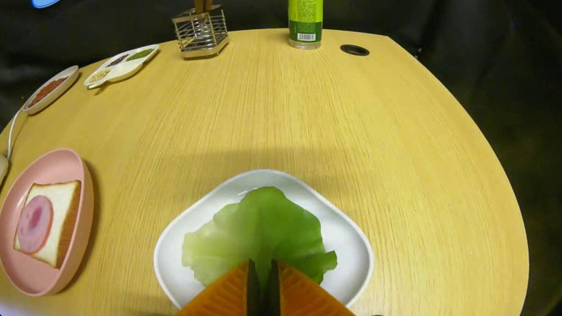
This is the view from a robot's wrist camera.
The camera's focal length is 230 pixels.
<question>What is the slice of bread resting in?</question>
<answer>a pink oval dish</answer>
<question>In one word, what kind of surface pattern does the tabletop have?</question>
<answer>woodgrain</answer>
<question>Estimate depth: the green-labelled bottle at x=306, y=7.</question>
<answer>321 millimeters</answer>
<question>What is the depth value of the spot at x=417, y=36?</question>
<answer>601 millimeters</answer>
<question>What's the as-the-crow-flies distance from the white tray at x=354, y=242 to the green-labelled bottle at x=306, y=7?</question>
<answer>404 millimeters</answer>
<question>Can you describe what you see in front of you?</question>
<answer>A light wooden table holds a white dish with a green leaf below your orange gripper, a pink dish with bread and a round pink slice on the left, and small dishes, a metal holder and a green can toward the back.</answer>
